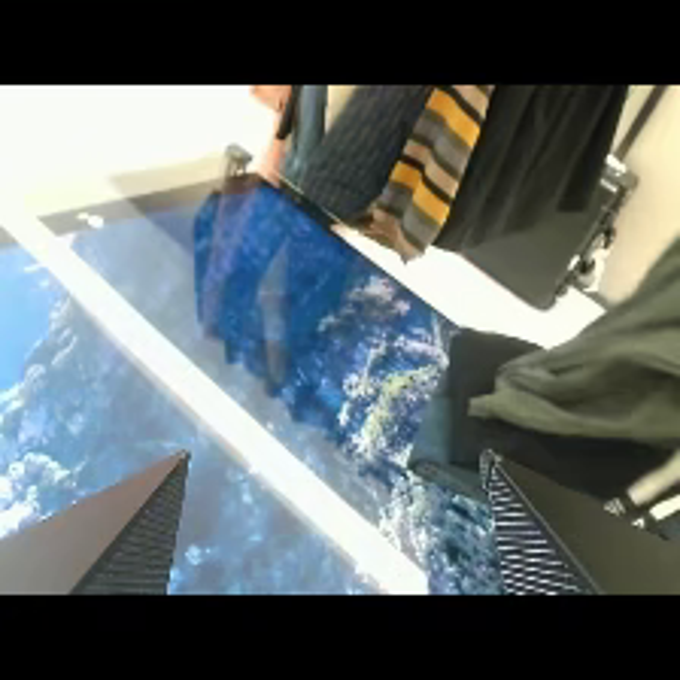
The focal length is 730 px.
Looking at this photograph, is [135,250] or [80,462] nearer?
[80,462]

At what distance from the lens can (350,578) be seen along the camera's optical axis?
2.243 ft

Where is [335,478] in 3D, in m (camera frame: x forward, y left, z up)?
(0.770, -0.017, -0.134)

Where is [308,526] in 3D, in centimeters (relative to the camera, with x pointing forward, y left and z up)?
(71.5, 1.1, -17.2)

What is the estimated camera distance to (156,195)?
1.06 metres

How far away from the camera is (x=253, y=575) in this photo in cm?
65.8

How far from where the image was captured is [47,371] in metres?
0.76

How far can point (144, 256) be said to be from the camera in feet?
3.12

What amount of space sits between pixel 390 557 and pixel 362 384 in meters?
0.24

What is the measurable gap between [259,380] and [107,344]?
17.5 centimetres

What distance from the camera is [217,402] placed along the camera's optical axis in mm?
802

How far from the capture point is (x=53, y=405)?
0.73 metres

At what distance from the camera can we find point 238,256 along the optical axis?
101.4 centimetres

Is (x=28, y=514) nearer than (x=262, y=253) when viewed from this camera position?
Yes

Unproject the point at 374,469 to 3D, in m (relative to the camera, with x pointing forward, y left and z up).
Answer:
(0.796, -0.061, -0.129)

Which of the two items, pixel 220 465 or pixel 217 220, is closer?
pixel 220 465

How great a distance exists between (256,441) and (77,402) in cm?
18.8

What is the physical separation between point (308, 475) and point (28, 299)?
378mm

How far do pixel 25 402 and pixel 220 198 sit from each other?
19.66 inches

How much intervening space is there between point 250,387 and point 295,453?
10.3 centimetres

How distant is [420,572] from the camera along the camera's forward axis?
712mm
